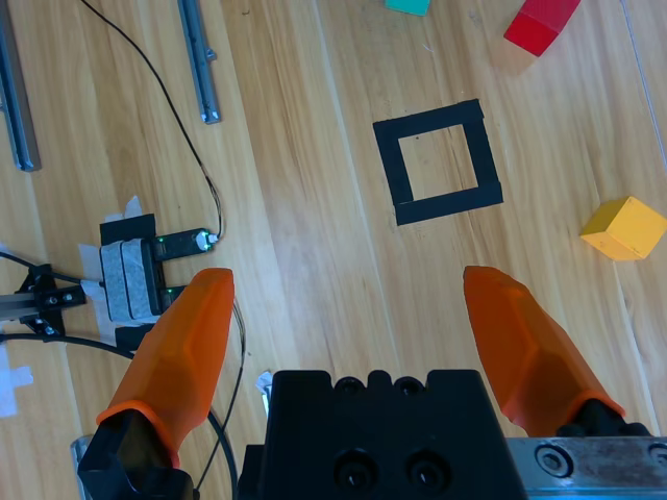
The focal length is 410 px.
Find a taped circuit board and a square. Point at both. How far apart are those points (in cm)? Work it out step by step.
Taped circuit board: pixel (134, 275), depth: about 37.6 cm
Square: pixel (426, 118), depth: about 38.9 cm
Gap across the image: about 31.1 cm
Depth gap = 38.9 - 37.6 = 1.3 cm
Distance = sqrt(gap across the image^2 + depth gap^2) = sqrt(31.1^2 + 1.3^2) = 31.1 cm
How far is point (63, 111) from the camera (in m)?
0.404
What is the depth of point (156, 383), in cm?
9.1
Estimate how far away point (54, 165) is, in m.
0.403
